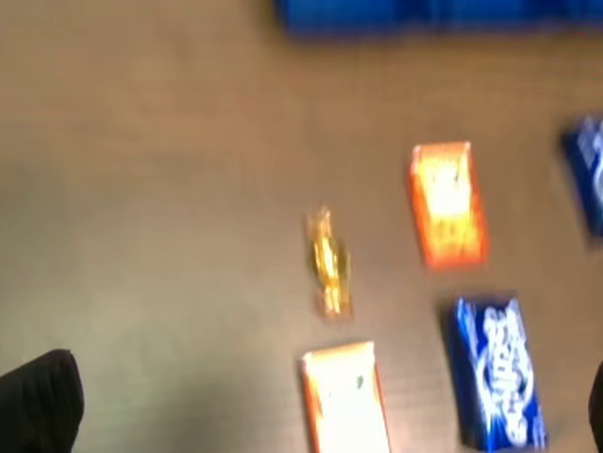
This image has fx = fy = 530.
> am I lined up on the gold candy @ (x=330, y=253) to within 3.9cm
Yes or no?
no
> How far is the blue packet @ (x=492, y=372) from where the fingertips are, in cm? Number only.
21.5
